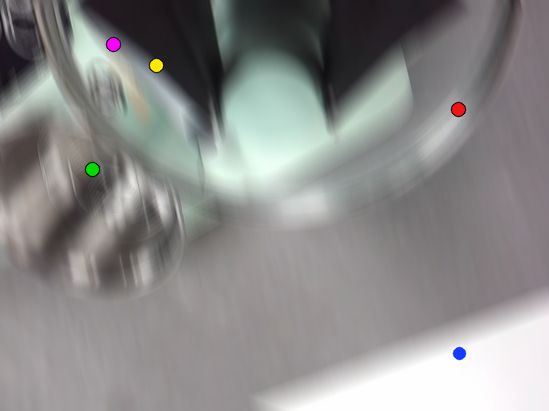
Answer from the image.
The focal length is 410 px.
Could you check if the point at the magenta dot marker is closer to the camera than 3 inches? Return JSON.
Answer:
{"estimate": false}
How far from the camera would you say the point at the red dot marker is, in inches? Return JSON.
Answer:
{"estimate_in": 6.1}
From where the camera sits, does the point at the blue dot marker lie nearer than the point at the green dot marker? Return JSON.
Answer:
{"estimate": false}
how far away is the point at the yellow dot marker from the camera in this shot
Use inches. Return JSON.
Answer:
{"estimate_in": 3.4}
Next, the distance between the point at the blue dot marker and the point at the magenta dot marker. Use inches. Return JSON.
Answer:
{"estimate_in": 22.7}
